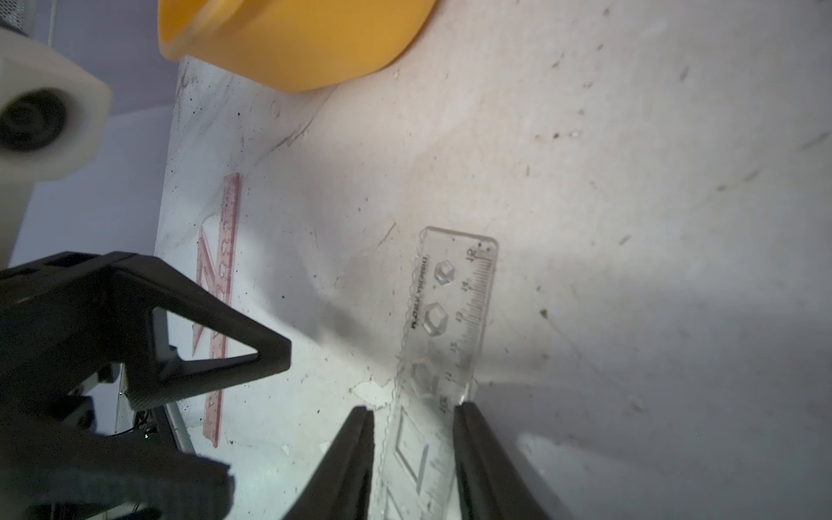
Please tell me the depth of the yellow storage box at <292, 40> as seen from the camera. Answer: 10.9 centimeters
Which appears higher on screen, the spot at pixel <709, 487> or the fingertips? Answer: the fingertips
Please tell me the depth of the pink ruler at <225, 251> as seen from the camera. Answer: 25.1 centimeters
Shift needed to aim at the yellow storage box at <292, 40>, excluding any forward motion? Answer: 4.5 centimeters to the left, then 10.6 centimeters up
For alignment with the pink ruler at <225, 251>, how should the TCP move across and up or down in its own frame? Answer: 16.2 centimeters to the left, then 2.2 centimeters down
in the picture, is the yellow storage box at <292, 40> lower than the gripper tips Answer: no
